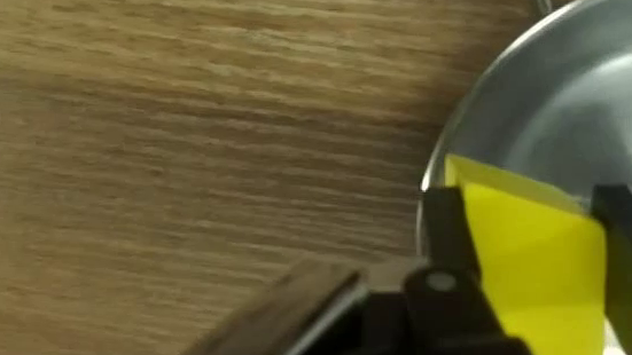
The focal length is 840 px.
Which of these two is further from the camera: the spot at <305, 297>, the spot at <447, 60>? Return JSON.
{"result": "spot at <447, 60>"}
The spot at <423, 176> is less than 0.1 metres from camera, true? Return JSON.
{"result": false}
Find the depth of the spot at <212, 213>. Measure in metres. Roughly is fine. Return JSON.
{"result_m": 0.24}
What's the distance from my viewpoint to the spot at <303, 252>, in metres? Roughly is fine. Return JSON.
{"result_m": 0.24}
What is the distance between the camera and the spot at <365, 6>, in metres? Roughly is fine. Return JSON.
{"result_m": 0.22}
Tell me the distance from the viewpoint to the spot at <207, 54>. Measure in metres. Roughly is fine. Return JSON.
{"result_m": 0.23}
